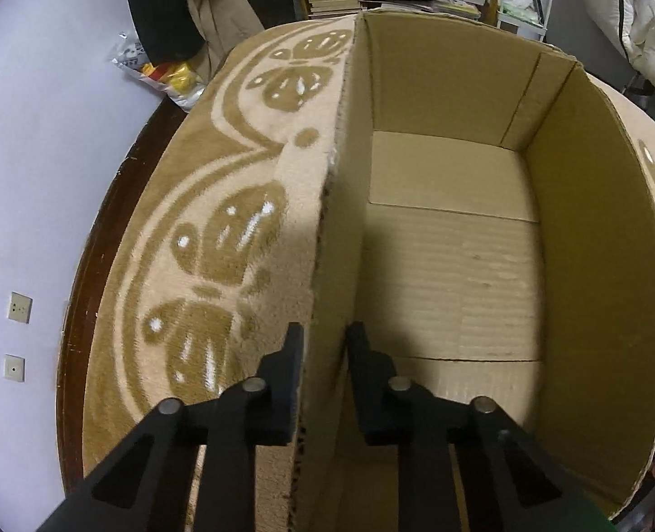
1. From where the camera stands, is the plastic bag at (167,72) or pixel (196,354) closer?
Pixel (196,354)
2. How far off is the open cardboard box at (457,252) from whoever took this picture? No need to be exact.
7 in
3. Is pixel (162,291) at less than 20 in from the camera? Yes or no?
Yes
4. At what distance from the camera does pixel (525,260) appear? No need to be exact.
6 in
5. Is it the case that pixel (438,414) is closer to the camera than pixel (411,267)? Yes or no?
Yes
